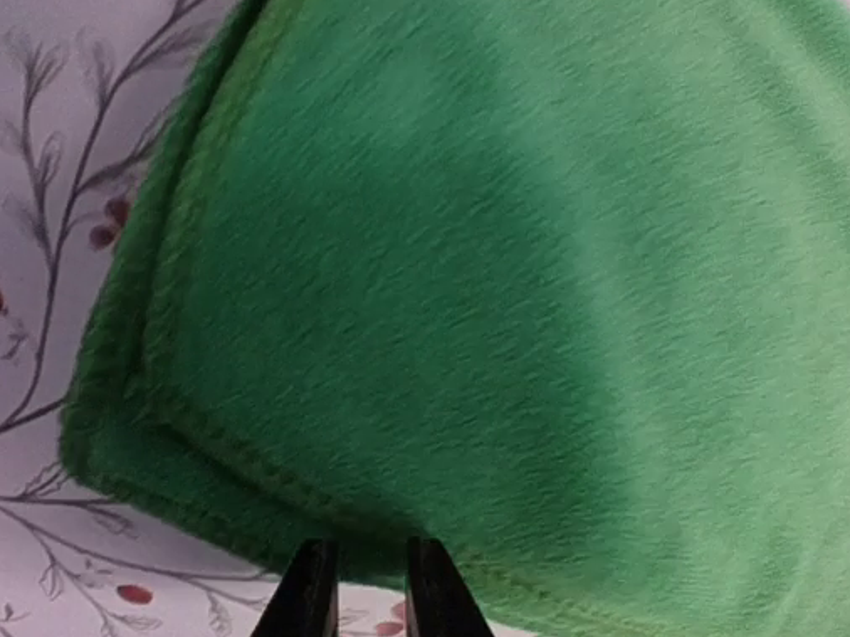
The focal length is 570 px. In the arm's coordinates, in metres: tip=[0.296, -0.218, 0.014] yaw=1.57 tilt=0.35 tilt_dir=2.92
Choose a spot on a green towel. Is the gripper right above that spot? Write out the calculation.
Green towel: pixel (516, 263)
Going straight down, the gripper lands at: (372, 560)
Offset right in the picture ≈ 0.024 m
Offset up in the picture ≈ 0.053 m
Picture right, in the arm's axes = (cos(yaw), sin(yaw)) = (cos(1.57), sin(1.57)) = (0.001, 1.000)
Picture up, in the arm's axes = (-sin(yaw), cos(yaw)) = (-1.000, 0.001)
Move = offset right × picture right + offset up × picture up = 0.024 × (0.001, 1.000) + 0.053 × (-1.000, 0.001) = (-0.053, 0.024) m
New position = tip + move = (0.296, -0.218) + (-0.053, 0.024) = (0.243, -0.194) m
Length of the move = √((-0.053)² + 0.024²) = 0.058 m
Lined up (within 0.02 m)? 0.058 ≥ 0.02, so no
